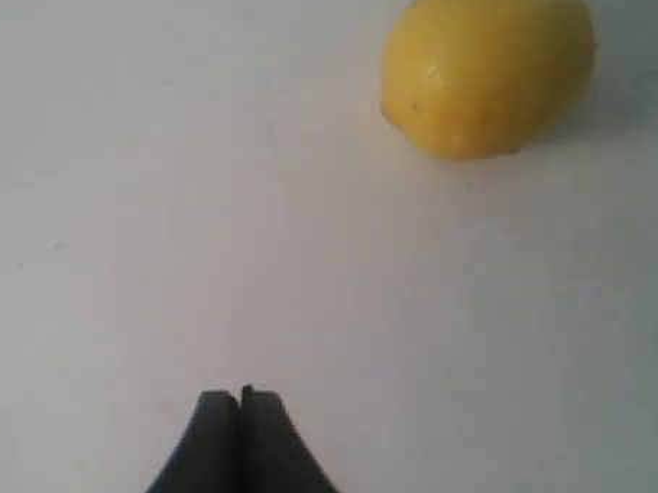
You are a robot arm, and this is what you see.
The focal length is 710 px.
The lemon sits 14.2 centimeters from the gripper's fingertips.
